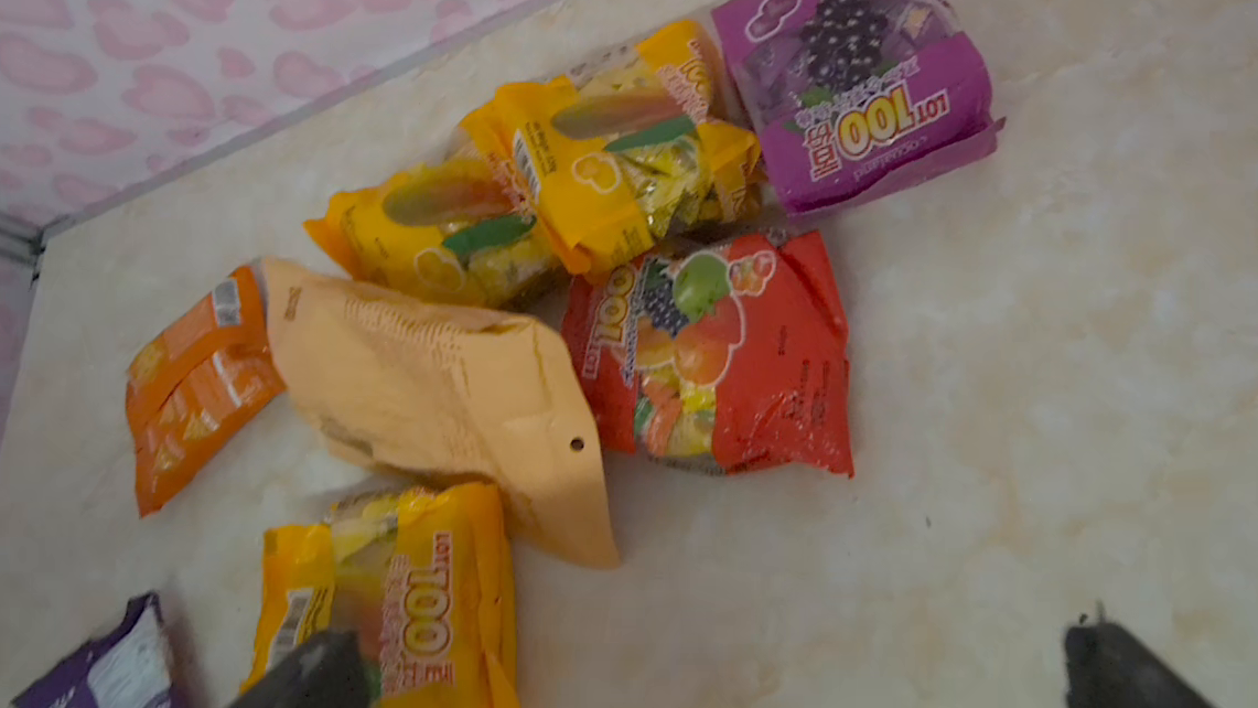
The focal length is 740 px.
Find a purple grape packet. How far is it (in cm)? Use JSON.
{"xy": [859, 68], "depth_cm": 42.4}
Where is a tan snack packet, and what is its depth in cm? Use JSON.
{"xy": [440, 395], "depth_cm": 43.8}
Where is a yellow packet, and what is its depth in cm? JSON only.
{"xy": [396, 569], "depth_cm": 43.0}
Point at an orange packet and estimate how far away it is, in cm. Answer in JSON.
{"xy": [204, 381], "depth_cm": 56.7}
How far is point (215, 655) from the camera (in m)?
0.519
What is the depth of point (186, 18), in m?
0.624
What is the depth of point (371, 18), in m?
0.657
